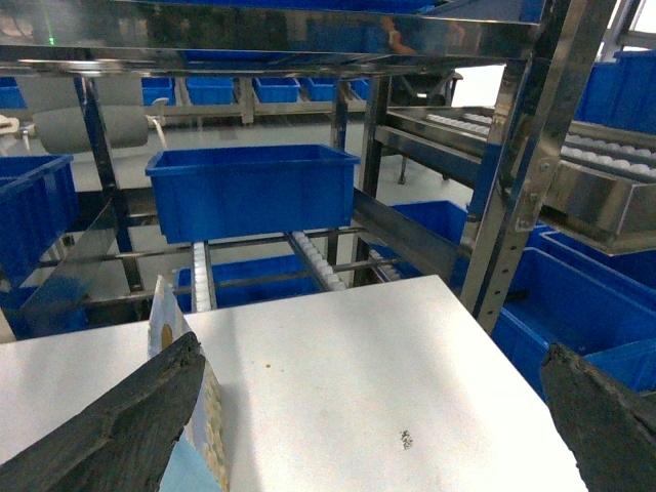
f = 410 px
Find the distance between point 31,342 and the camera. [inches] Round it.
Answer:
19 inches
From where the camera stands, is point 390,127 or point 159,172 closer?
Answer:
Point 159,172
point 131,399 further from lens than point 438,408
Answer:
No
